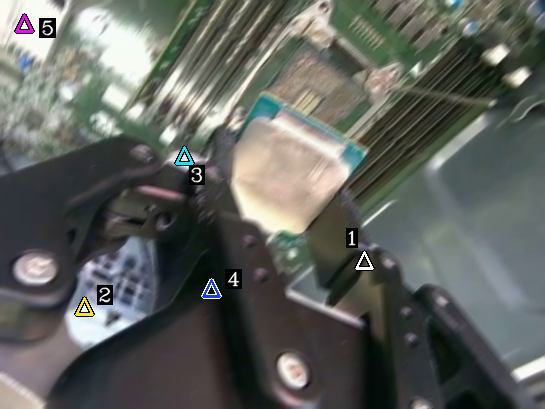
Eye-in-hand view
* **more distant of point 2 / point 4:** Point 2
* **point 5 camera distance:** 20.2 centimeters
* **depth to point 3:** 12.5 centimeters
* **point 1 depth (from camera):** 12.2 centimeters
